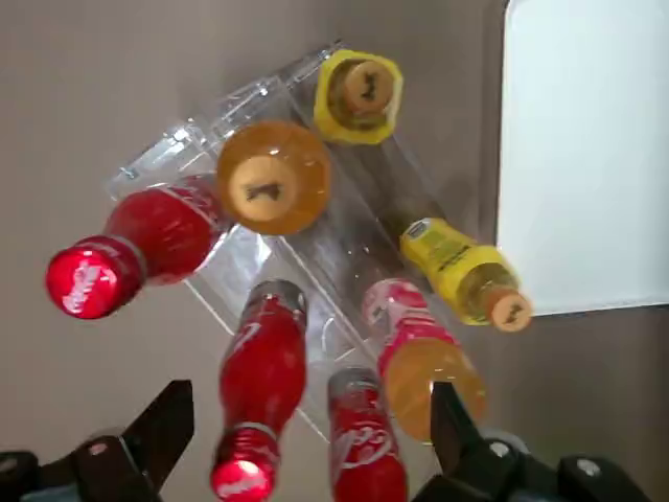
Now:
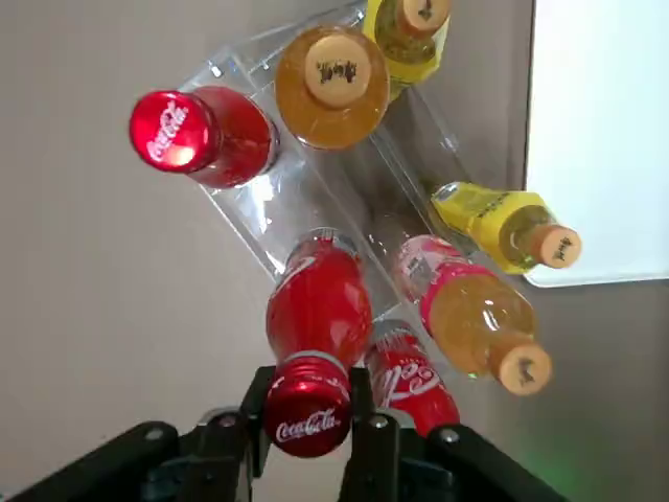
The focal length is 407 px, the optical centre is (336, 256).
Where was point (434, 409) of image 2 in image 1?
[380, 480]
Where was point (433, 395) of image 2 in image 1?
[381, 466]
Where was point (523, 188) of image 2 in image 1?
[494, 226]
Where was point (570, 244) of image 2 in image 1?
[520, 309]
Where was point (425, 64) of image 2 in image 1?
[379, 130]
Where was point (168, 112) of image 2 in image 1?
[81, 270]
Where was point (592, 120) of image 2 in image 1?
[564, 153]
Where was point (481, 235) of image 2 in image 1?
[440, 288]
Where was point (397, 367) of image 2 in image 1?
[351, 431]
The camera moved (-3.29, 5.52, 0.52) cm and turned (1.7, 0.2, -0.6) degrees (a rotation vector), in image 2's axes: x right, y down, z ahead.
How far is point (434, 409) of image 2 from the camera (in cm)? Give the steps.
In image 1: (380, 480)
Lens distortion: small
Without the rotation = (380, 480) rotated by (-1.7, -0.2, 0.6) degrees = (377, 496)
Parallax in y = 496 − 409 = 87 px
Pixels from centre = 496 − 256 = 240 px
Depth = (focal length × move down − pixels from centre × move ahead) / parallax = (407 × 5.52 − 240 × 0.52) / 87 = (2246.64 − 124.8) / 87 = 2121.84 / 87 = 24.4 cm
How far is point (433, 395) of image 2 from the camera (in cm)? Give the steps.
In image 1: (381, 466)
Lens distortion: small
Without the rotation = (381, 466) rotated by (-1.7, -0.2, 0.6) degrees = (378, 482)
Parallax in y = 482 − 395 = 87 px
Pixels from centre = 482 − 256 = 226 px
Depth = (focal length × move down − pixels from centre × move ahead) / parallax = (407 × 5.52 − 226 × 0.52) / 87 = (2246.64 − 117.52) / 87 = 2129.12 / 87 = 24.5 cm
